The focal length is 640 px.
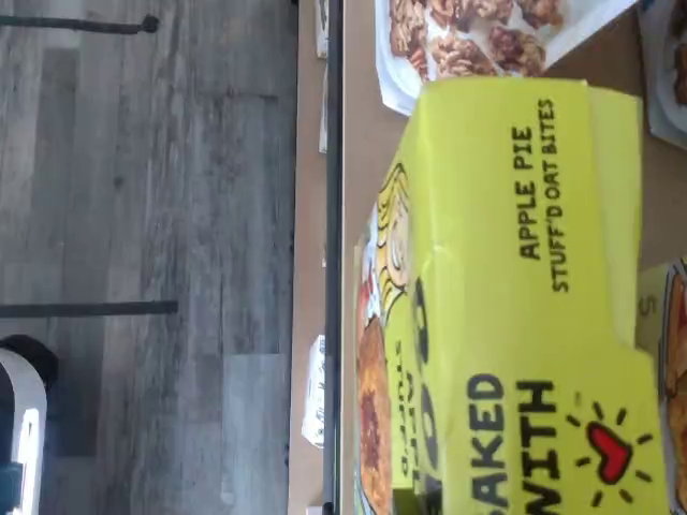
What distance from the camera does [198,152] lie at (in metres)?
1.039

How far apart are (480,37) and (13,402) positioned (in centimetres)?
57.4

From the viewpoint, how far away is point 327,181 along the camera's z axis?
341 millimetres

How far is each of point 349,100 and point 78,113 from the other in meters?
0.863

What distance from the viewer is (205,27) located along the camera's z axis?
3.570ft

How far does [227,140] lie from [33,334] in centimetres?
41.3

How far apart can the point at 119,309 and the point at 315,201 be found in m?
0.334

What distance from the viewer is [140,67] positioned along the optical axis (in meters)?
1.058

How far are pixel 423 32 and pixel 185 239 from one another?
2.654ft

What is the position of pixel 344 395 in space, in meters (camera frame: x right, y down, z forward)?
(-0.004, 0.053, 0.273)

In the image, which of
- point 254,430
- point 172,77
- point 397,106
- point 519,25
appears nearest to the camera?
point 519,25

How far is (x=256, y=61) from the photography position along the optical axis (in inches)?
42.77

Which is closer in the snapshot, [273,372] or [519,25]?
[519,25]

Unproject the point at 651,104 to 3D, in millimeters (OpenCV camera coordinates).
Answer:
(143, -79, 313)

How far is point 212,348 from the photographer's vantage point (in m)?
0.976

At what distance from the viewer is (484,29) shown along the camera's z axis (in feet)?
0.737

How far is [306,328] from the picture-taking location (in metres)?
0.931

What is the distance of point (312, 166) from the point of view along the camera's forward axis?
0.983 meters

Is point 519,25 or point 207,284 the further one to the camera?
point 207,284

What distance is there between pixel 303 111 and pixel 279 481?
557 mm

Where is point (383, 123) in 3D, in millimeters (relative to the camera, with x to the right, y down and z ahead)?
(14, -67, 299)

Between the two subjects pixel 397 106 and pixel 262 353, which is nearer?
pixel 397 106

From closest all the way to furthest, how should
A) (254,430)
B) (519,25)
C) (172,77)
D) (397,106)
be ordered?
(519,25) < (397,106) < (254,430) < (172,77)
